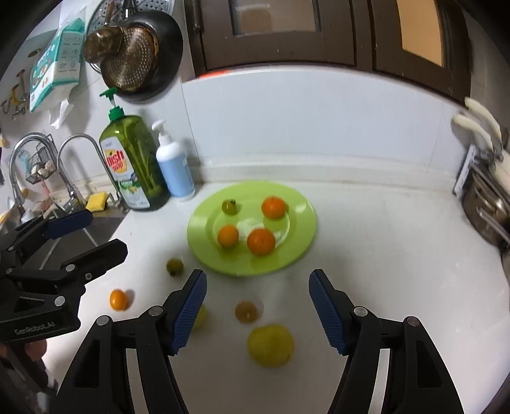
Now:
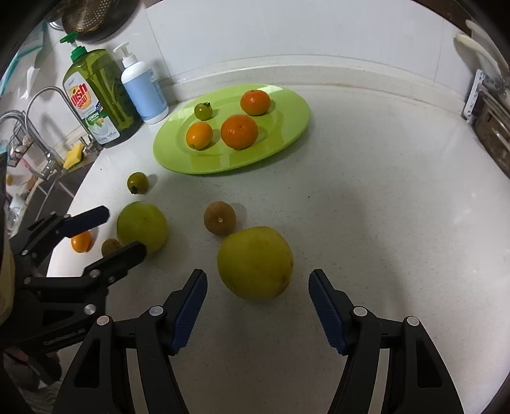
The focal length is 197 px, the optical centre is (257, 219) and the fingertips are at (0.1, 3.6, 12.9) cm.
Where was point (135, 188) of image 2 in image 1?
[173, 272]
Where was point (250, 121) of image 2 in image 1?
[270, 234]
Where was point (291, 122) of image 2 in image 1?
[302, 231]
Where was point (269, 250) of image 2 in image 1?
[282, 341]
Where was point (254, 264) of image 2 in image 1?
[272, 348]
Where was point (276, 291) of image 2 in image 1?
[283, 361]
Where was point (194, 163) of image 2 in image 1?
[224, 262]
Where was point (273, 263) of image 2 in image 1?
[283, 347]
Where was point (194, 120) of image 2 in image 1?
[221, 213]
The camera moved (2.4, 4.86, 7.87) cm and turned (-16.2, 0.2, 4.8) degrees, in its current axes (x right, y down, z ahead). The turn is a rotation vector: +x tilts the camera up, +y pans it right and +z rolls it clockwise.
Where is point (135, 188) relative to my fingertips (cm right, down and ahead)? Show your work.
In image 1: (173, 272)
Lens distortion: too large to triangulate
Depth: about 20.1 cm
Right of the camera: about -14.7 cm
Down from the camera: about -3.7 cm
Offset = (right, down, depth) - fingertips = (-14.7, -3.7, 20.1) - (0.1, 3.6, 12.9) = (-14.8, -7.3, 7.2) cm
Between the fingers? no
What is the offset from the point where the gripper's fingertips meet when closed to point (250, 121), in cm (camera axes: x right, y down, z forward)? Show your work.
In image 1: (270, 234)
Lens distortion: too large to triangulate
Depth: about 19.3 cm
Right of the camera: about -0.8 cm
Down from the camera: about -10.4 cm
Offset = (right, down, depth) - fingertips = (-0.8, -10.4, 19.3) - (0.1, 3.6, 12.9) = (-0.9, -14.0, 6.4) cm
Between the fingers? no
